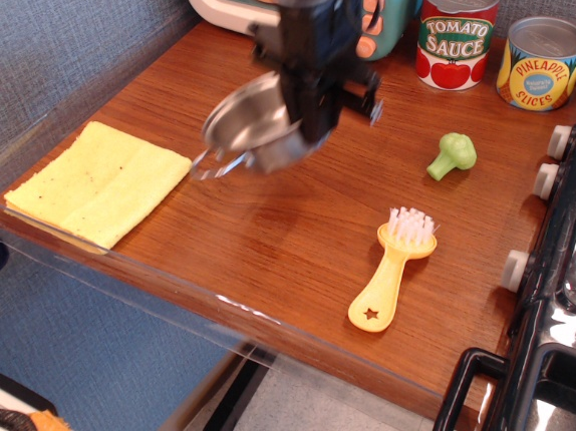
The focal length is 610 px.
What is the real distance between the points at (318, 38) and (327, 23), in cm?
1.0
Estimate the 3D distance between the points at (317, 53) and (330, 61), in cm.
1.1
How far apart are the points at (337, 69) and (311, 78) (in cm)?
2.9
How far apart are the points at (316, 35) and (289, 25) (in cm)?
1.9
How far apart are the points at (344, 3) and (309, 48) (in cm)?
3.2
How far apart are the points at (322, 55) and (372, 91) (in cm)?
3.6
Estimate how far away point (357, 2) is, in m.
0.358
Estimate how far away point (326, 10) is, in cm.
33.9
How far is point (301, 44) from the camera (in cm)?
35.3
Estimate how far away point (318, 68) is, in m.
0.357
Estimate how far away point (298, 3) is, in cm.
32.3
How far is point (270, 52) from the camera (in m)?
0.399
